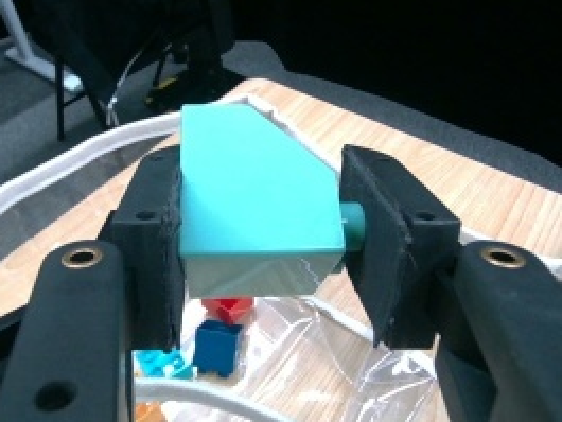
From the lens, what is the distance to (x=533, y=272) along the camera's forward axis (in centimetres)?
7.4

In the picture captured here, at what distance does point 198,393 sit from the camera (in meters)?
0.160

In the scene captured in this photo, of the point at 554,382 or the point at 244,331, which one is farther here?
the point at 244,331

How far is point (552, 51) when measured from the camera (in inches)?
39.12

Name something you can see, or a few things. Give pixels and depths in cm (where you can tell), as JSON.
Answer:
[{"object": "red block", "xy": [227, 308], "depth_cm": 35.5}, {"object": "teal block", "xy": [255, 200]}, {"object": "blue block", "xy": [219, 348], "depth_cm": 33.8}]

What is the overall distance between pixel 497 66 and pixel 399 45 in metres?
0.238

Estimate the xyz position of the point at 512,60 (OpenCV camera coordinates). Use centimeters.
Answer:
(50.4, -33.1, 105.1)

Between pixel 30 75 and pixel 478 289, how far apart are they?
212.4cm

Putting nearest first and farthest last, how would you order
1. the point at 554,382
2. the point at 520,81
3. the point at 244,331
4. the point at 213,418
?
1. the point at 554,382
2. the point at 213,418
3. the point at 244,331
4. the point at 520,81

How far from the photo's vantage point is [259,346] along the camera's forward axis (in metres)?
0.362

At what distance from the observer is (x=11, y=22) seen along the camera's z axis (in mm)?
1682

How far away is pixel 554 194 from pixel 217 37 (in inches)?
41.25

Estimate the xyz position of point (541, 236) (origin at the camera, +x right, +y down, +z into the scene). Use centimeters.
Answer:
(23.7, 2.3, 44.5)

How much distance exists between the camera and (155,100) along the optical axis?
61.37 inches

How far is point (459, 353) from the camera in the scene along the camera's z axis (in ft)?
0.256

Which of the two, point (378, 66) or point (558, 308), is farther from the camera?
point (378, 66)

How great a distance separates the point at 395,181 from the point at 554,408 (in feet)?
0.164

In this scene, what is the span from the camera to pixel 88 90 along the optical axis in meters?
0.998
